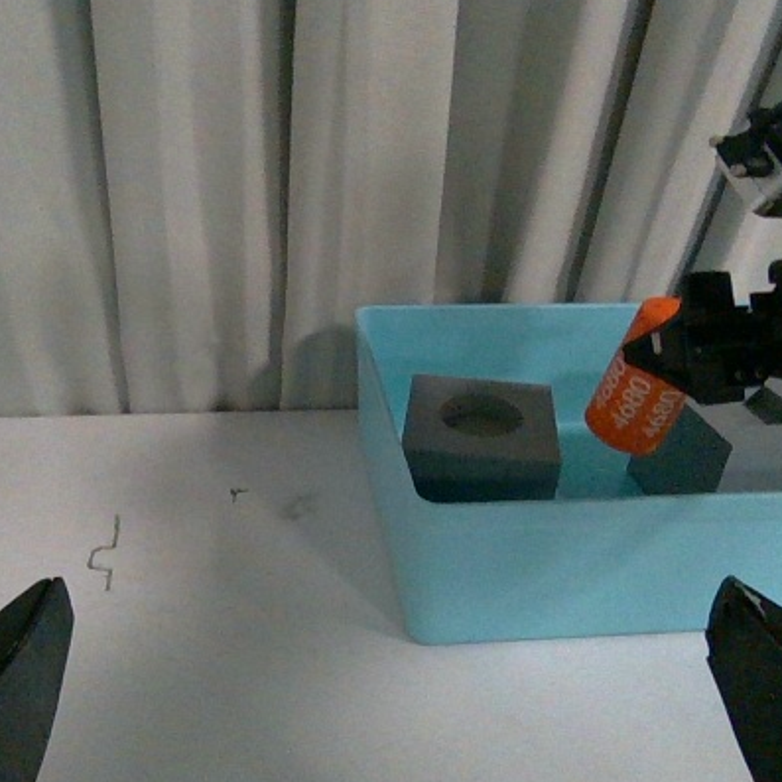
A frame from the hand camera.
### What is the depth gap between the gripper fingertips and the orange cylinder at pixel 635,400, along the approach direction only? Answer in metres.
0.264 m

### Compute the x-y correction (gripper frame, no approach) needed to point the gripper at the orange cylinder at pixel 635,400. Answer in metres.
right by 0.156 m and down by 0.116 m

